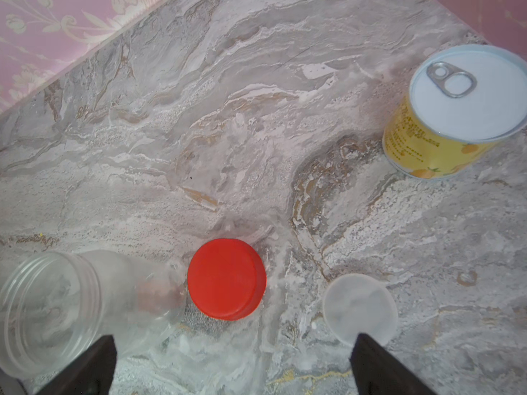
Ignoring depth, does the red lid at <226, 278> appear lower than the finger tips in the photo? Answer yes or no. No.
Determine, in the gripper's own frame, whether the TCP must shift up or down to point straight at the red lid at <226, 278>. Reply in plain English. For pointing at the red lid at <226, 278>, the required vertical shift in the tool frame is down.
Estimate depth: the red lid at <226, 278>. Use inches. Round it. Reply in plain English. The red lid at <226, 278> has a depth from the camera of 8 in.
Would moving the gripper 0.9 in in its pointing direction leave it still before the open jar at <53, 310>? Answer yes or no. Yes
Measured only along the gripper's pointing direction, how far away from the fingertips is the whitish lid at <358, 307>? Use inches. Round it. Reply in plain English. The gripper's remaining advance to be level with the whitish lid at <358, 307> is 3 in.
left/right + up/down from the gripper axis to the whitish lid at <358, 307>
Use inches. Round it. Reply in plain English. The alignment correction needed for the whitish lid at <358, 307> in the gripper frame is 4 in right and 3 in down.
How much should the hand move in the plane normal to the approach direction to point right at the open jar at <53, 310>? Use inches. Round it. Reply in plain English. Aligning the claw with the open jar at <53, 310> in the gripper's own frame takes 4 in left and 1 in down.
